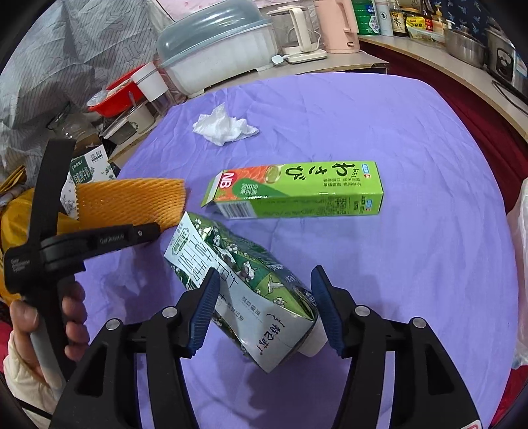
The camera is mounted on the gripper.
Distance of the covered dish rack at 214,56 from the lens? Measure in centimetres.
46.9 centimetres

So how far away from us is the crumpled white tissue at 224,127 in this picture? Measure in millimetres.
267 millimetres

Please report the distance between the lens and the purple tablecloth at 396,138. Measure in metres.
0.200 metres

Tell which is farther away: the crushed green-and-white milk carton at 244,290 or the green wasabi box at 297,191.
the green wasabi box

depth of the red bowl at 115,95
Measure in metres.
0.442 metres

